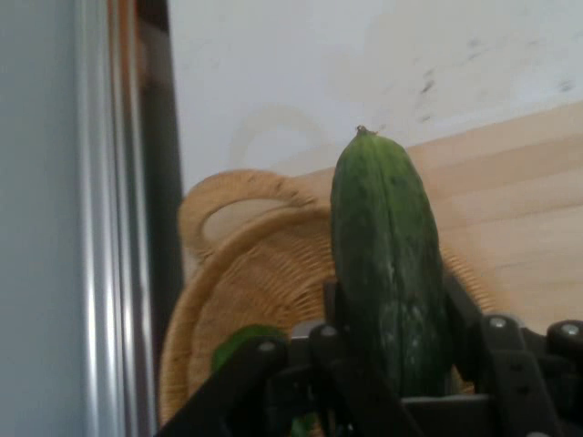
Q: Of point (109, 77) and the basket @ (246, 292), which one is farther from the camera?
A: Point (109, 77)
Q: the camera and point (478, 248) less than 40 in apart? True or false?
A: True
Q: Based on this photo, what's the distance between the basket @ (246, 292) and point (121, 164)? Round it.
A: 7 in
